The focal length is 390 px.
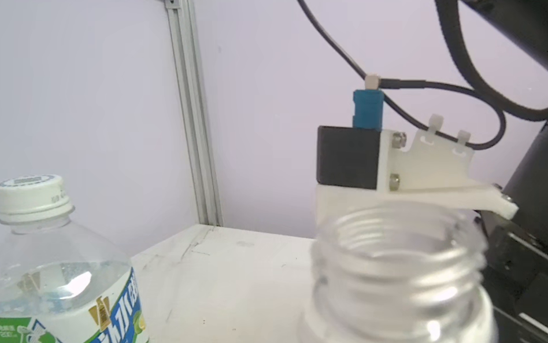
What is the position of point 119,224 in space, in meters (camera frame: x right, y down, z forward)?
(-0.225, 0.082, 0.676)

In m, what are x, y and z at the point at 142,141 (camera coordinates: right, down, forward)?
(-0.197, -0.038, 0.714)

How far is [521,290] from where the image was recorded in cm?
12.0

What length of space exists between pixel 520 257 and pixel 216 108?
0.702 meters

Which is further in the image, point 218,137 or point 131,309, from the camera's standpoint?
point 218,137

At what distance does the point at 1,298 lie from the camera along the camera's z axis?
236 mm

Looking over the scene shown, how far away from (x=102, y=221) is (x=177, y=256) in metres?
0.113

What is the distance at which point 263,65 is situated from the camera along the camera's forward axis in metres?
0.721

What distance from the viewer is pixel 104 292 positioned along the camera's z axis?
0.248 meters

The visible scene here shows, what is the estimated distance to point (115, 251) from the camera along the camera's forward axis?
0.275m

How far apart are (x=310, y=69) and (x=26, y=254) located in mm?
516

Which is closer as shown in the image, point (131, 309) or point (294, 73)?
point (131, 309)

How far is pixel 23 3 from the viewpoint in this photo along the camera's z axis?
1.865 ft

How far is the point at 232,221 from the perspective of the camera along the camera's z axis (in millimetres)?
825

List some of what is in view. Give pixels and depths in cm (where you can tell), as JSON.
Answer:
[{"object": "white cap", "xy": [30, 191], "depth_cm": 24.0}, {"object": "clear bottle", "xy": [62, 306]}]

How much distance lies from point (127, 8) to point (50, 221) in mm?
517

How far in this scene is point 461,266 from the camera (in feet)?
0.196

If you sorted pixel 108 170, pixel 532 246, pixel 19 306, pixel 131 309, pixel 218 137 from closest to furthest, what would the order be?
pixel 532 246
pixel 19 306
pixel 131 309
pixel 108 170
pixel 218 137
